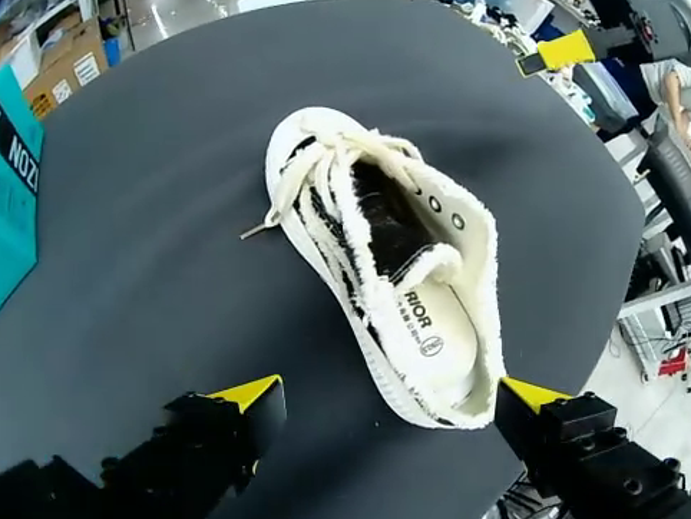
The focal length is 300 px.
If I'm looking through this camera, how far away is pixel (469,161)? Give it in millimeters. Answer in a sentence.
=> Pixel (469,161) has a depth from the camera of 288 millimeters.
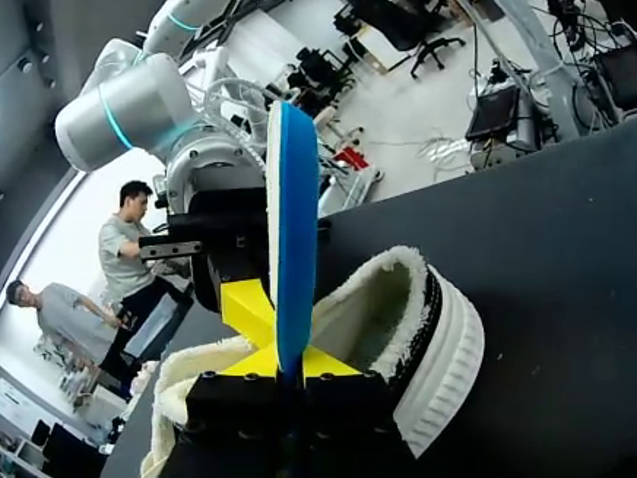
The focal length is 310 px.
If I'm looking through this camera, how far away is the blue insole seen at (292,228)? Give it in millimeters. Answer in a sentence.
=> The blue insole seen at (292,228) has a depth from the camera of 79 millimeters.
